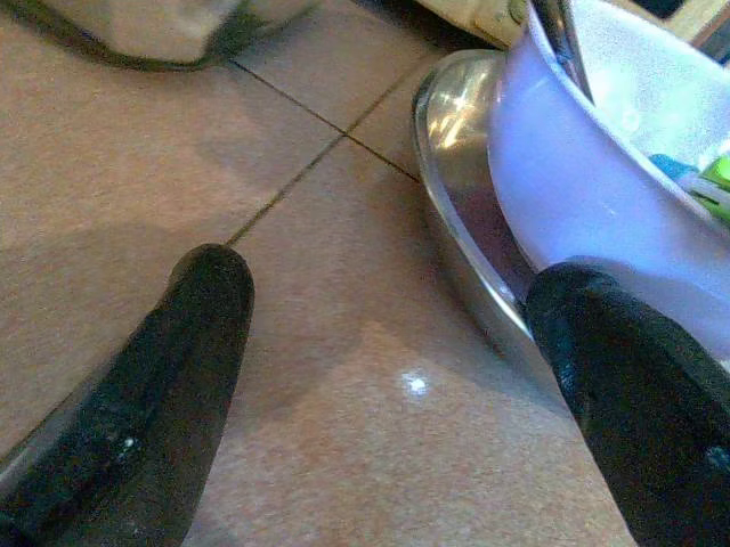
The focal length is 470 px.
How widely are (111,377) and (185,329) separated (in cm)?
1.2

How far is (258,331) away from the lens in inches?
4.48

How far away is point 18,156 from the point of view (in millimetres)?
117

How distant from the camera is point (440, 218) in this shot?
114 millimetres

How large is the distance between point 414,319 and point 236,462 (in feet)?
0.20

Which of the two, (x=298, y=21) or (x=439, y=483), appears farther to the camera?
(x=298, y=21)

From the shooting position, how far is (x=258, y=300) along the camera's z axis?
11.9 centimetres

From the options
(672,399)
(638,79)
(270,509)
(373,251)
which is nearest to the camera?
(672,399)

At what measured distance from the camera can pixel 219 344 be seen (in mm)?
77

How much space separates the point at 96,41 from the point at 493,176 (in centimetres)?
11.7

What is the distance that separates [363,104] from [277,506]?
0.15m

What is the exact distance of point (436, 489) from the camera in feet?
0.35

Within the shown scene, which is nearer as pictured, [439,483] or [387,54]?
[439,483]

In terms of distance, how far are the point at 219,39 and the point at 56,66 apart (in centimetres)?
4.9

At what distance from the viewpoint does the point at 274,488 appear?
95 millimetres

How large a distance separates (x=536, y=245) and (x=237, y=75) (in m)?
0.12

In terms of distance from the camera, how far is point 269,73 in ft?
0.57

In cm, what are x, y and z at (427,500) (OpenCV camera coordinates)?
(1.4, 5.2, 10.5)

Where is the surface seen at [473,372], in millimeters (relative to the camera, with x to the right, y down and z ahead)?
(30, 27, 130)

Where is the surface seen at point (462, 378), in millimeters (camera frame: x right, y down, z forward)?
(26, 29, 127)

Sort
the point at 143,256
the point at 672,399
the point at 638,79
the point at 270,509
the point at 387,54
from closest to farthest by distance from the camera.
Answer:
the point at 672,399, the point at 270,509, the point at 143,256, the point at 638,79, the point at 387,54

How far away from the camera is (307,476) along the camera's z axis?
99 millimetres

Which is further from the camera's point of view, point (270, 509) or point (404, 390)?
point (404, 390)
